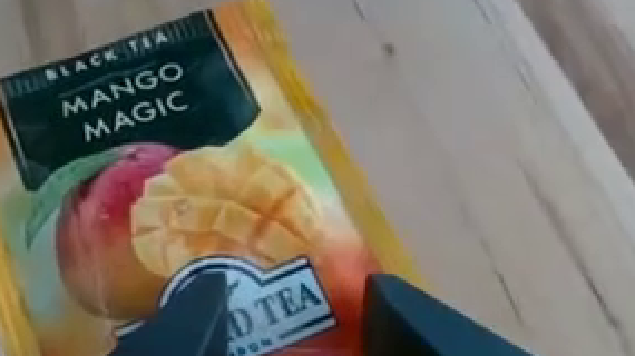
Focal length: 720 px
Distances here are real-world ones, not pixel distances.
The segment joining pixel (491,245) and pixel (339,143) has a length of three centimetres.
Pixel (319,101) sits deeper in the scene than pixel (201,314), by five centimetres.
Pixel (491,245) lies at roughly thirteen centimetres from the camera.
